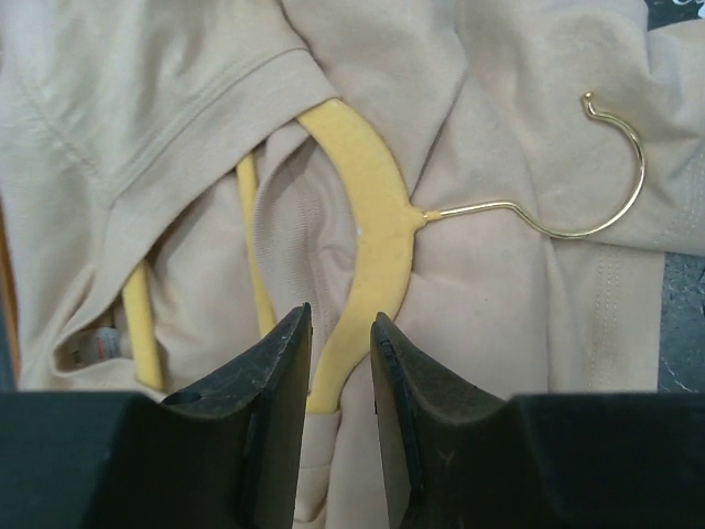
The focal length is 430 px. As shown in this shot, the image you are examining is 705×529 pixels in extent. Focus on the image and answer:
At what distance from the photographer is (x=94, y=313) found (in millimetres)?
195

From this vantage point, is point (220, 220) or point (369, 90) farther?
point (220, 220)

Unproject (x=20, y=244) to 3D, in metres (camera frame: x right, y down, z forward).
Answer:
(-0.146, -0.011, 0.193)

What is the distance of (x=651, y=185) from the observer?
0.155 m

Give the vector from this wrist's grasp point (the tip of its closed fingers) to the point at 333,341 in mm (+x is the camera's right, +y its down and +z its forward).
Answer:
(-3, 11, 29)

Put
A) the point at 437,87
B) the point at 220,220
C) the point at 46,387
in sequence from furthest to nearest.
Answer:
the point at 46,387
the point at 220,220
the point at 437,87

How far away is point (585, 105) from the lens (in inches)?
6.01

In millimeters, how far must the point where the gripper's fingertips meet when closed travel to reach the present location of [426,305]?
37

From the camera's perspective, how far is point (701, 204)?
155 millimetres

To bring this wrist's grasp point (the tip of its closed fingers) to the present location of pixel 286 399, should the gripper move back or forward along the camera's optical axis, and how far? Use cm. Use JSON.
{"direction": "back", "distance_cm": 5.8}

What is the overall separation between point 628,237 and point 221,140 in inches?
6.40

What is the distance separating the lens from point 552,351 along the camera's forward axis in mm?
162

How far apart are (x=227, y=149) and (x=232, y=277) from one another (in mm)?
54

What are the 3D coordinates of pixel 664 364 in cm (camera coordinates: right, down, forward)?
(13.0, 3.9, 17.3)

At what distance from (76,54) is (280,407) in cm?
15.4

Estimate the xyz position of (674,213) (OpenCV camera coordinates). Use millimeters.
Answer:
(121, -20, 157)

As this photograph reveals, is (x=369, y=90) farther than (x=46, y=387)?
No

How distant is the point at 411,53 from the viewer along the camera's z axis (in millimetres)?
148

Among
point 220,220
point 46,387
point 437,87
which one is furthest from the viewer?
point 46,387

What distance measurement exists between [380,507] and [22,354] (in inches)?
7.46

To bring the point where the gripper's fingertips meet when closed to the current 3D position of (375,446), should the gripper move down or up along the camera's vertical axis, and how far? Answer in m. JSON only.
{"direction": "down", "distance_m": 0.051}

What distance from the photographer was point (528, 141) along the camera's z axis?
0.528 feet

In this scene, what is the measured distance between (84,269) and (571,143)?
0.702ft

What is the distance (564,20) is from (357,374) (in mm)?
151

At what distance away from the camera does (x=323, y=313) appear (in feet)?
0.595

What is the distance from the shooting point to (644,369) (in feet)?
0.554
